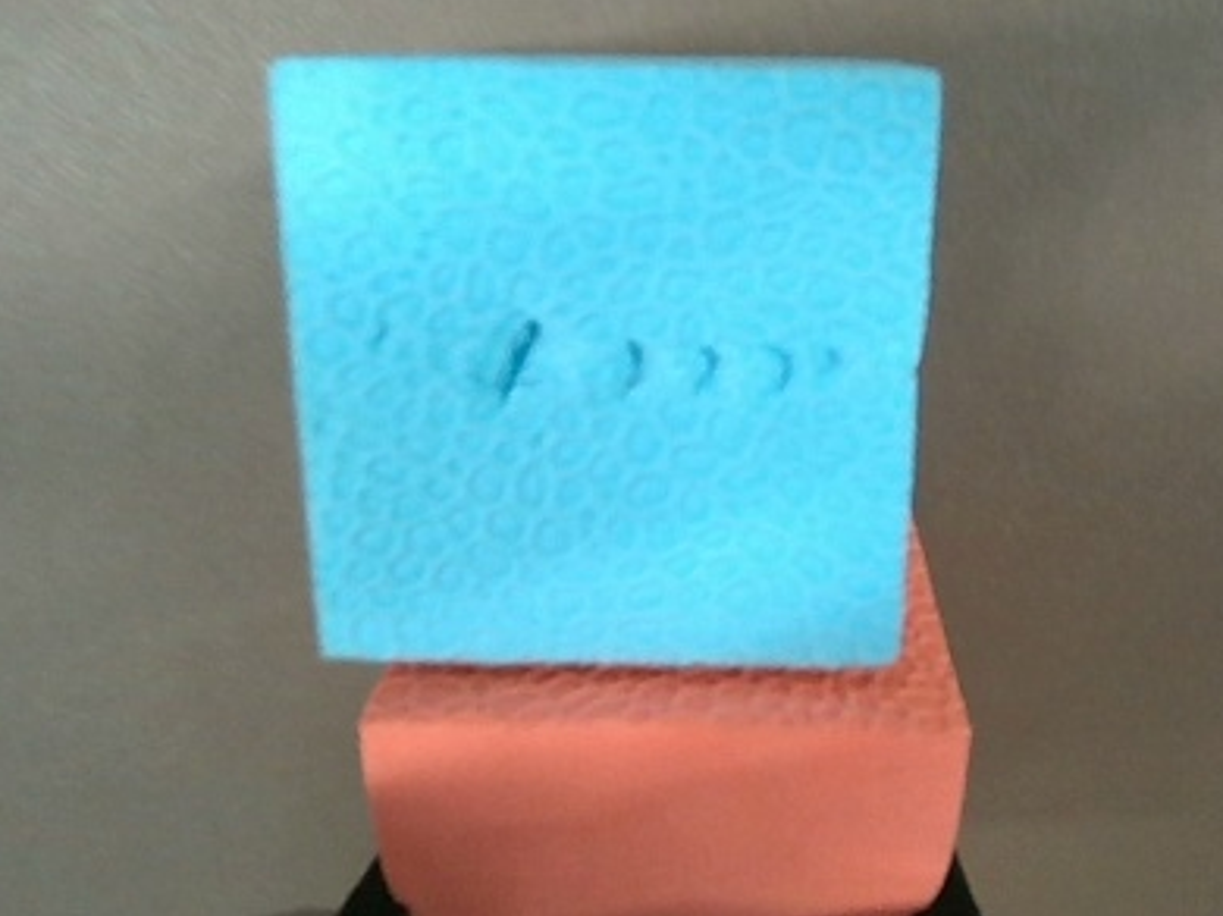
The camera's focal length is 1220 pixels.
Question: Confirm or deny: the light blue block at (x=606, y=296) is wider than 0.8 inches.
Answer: yes

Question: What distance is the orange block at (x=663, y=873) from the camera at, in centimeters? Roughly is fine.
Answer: 12 centimeters

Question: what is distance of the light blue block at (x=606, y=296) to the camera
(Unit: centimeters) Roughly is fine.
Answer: 10 centimeters

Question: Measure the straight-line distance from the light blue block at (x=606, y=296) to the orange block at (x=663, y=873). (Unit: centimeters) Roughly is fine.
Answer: 6 centimeters

